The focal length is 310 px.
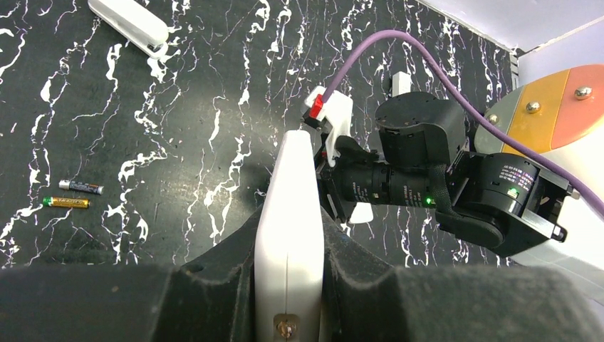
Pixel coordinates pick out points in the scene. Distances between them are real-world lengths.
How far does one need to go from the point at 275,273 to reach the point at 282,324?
0.015 metres

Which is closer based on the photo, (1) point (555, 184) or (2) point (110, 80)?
(1) point (555, 184)

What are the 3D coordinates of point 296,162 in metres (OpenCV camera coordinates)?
(0.000, -0.005, 0.131)

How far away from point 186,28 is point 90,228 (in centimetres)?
30.0

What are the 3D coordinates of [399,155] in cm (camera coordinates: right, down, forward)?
(9.6, -1.7, 28.7)

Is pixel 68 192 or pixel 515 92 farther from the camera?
pixel 515 92

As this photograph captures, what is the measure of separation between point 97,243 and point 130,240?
3.4 cm

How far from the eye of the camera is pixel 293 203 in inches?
3.81

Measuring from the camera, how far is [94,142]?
369 millimetres

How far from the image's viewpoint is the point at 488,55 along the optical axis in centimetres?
79.6

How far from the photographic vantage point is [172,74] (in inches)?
16.75

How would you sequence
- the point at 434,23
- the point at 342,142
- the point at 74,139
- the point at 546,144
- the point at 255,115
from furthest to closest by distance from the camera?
the point at 434,23
the point at 546,144
the point at 255,115
the point at 74,139
the point at 342,142

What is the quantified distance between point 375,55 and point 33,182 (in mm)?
579

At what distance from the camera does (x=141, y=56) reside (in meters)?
0.410

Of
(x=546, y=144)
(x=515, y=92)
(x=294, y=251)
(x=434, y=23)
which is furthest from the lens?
(x=434, y=23)

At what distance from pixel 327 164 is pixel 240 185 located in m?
0.156

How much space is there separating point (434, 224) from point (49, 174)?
0.616m

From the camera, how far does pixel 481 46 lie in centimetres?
79.0

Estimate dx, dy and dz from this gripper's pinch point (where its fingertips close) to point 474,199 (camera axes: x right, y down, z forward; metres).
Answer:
(0.157, 0.005, 0.115)

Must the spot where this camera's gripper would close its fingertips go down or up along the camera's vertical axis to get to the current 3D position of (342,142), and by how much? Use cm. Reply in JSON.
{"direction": "up", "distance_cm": 5.2}

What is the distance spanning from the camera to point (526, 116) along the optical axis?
586 mm

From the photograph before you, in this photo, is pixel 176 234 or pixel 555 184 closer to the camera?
pixel 555 184

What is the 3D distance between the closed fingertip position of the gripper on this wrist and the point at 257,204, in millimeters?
304

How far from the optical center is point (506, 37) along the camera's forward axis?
833 mm

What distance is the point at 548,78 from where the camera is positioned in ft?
2.023

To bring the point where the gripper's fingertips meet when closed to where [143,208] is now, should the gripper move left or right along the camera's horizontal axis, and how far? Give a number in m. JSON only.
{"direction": "left", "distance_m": 0.187}

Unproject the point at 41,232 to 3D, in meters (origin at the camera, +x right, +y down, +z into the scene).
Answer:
(-0.278, 0.064, 0.332)
